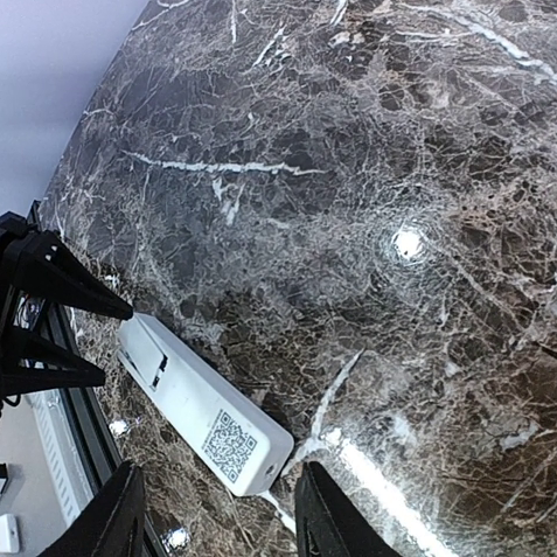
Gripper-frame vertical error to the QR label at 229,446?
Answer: down: 6.0 cm
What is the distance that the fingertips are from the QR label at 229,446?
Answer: approx. 8.7 cm
